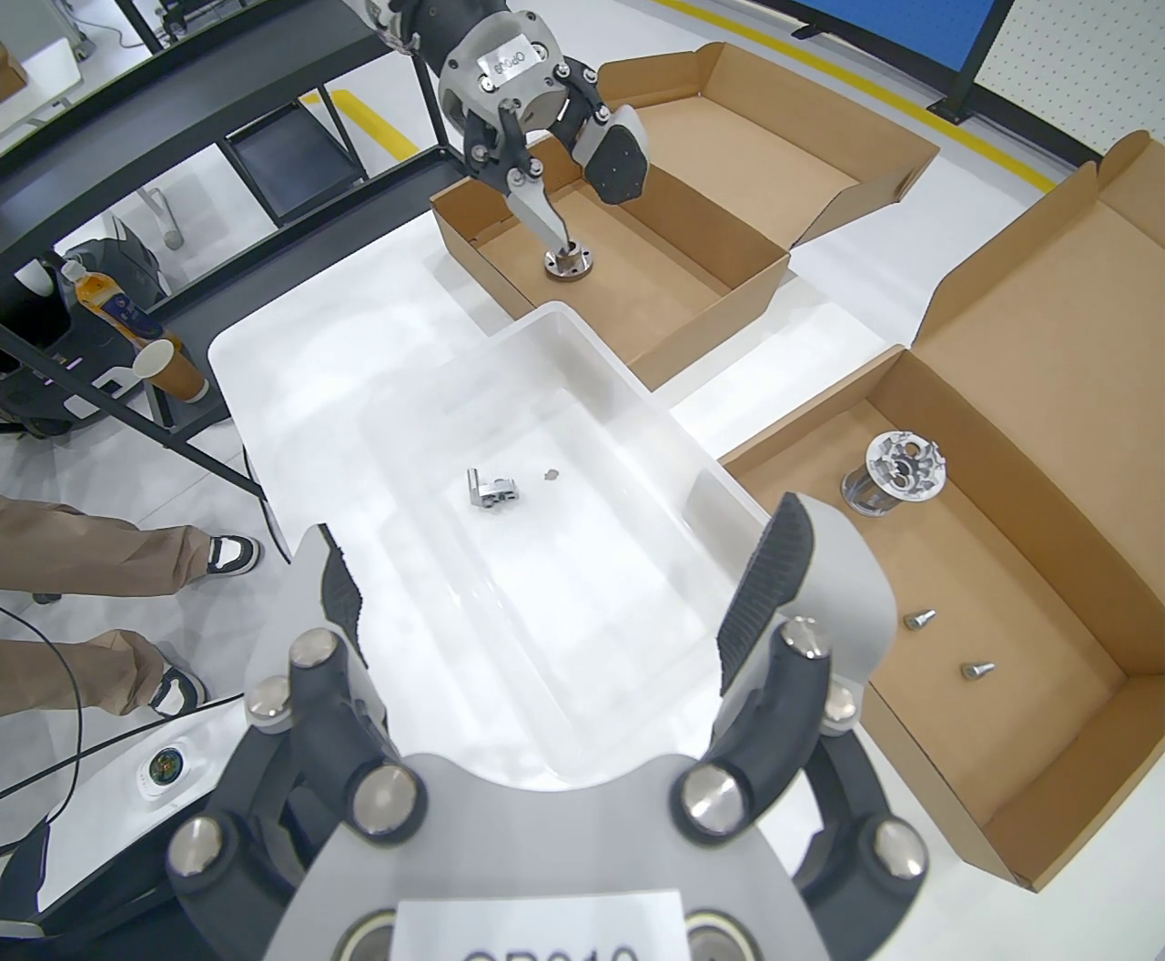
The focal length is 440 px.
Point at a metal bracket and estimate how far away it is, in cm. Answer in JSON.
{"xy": [491, 490], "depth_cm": 38.0}
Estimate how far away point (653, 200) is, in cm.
48.4
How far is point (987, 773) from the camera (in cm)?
28.0
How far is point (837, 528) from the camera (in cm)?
8.6
